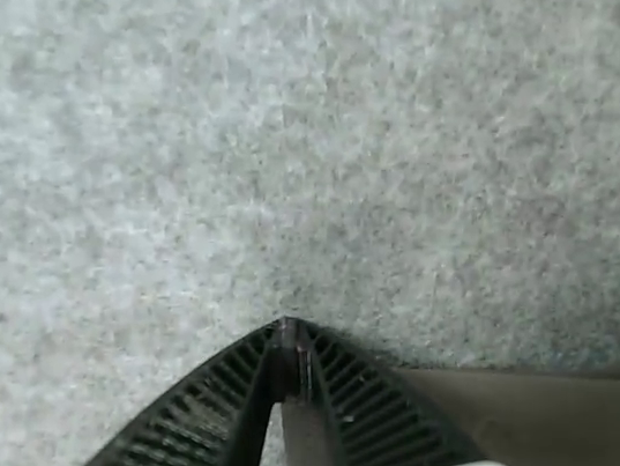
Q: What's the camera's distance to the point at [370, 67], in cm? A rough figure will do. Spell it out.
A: ten centimetres
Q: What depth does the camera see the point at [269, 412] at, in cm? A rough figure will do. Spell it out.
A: eleven centimetres
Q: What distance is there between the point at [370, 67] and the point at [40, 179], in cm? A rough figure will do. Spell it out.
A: seven centimetres
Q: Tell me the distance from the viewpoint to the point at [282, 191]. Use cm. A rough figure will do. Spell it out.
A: eleven centimetres
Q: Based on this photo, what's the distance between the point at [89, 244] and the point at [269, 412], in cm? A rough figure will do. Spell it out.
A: five centimetres
